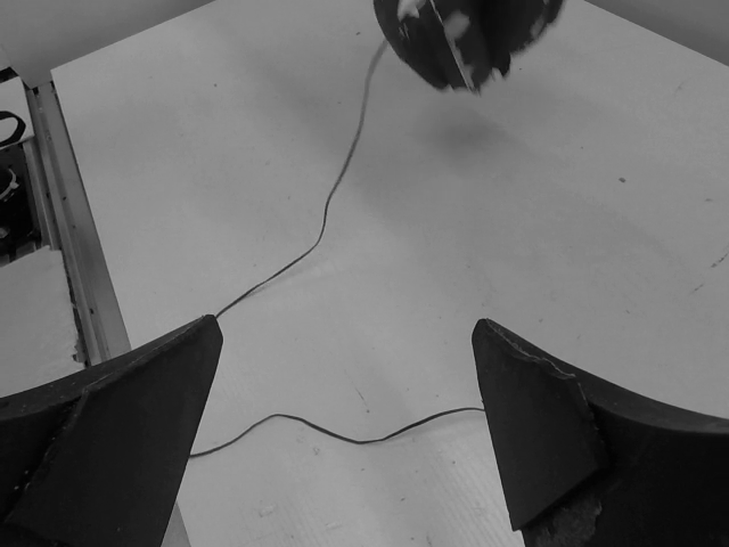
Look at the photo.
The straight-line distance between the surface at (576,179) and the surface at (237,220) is 13.8 inches.
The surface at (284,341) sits 15.3 inches from the camera.
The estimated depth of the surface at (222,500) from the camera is 12.7 inches.
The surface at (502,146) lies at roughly 18.9 inches from the camera.
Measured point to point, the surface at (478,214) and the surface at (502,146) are 4.0 inches apart.
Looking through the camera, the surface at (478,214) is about 17.0 inches away.
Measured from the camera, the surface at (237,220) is 18.7 inches away.
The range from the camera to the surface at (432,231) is 16.9 inches.
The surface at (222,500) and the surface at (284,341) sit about 5.1 inches from each other.
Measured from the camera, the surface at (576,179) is 17.3 inches away.
